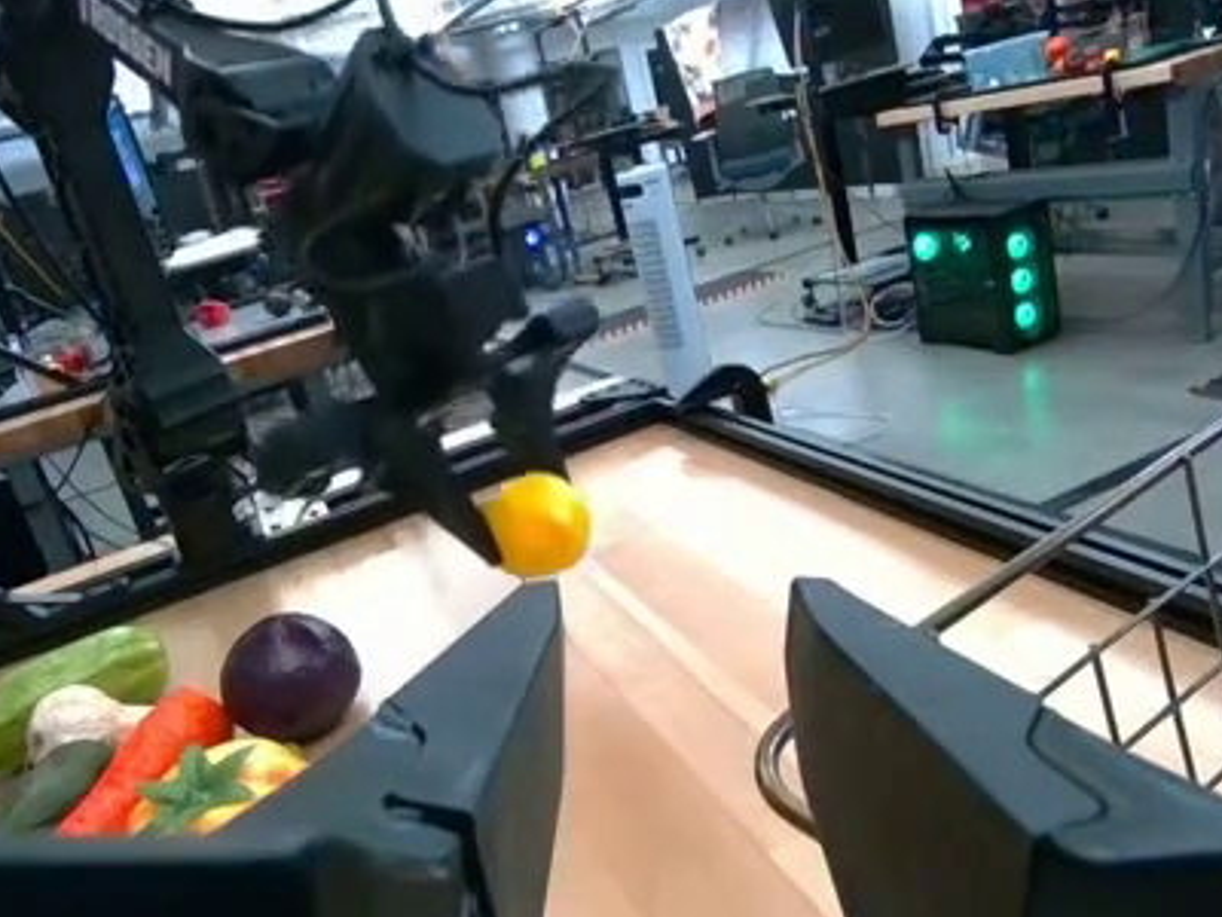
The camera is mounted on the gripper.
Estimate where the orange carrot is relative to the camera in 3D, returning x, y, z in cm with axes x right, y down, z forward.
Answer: (-18.5, 12.4, 47.8)
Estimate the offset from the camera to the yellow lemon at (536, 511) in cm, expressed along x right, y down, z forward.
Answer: (-1.4, 2.1, 46.2)
